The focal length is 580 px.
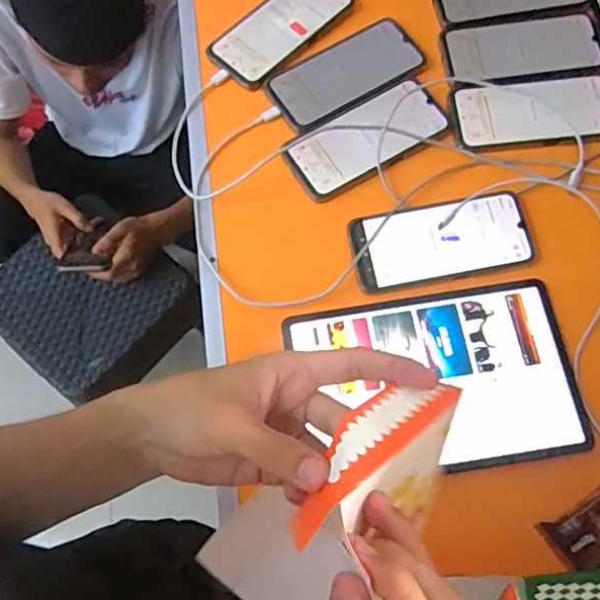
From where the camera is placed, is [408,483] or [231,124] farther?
[231,124]

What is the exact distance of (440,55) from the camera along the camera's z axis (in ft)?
2.15

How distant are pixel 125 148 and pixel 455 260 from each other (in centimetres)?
88.7

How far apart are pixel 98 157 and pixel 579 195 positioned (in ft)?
3.27

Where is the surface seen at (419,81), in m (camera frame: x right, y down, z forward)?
(0.128, -0.233, 0.637)

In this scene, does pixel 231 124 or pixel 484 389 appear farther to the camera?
pixel 231 124

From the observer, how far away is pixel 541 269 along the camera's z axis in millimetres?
553

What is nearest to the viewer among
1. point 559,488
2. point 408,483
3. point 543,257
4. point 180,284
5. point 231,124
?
point 408,483

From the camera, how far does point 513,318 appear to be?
53.9 centimetres

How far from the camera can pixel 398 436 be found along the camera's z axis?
276mm

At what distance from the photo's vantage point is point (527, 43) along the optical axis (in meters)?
0.65

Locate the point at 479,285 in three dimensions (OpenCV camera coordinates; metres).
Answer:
(0.169, -0.013, 0.552)

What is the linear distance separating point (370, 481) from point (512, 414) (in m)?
0.29

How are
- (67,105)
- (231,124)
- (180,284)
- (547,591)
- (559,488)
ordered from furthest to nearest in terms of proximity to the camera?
(67,105)
(180,284)
(231,124)
(559,488)
(547,591)

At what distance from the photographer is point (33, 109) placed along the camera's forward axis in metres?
1.41

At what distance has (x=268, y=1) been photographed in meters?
0.69

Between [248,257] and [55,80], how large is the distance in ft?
2.29

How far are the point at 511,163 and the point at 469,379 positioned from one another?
0.764 feet

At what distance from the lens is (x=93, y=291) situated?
970 millimetres

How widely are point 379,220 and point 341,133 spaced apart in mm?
96

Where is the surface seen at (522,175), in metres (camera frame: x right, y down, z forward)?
(0.222, -0.123, 0.589)

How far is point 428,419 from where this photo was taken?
290 mm

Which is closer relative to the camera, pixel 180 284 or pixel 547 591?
pixel 547 591
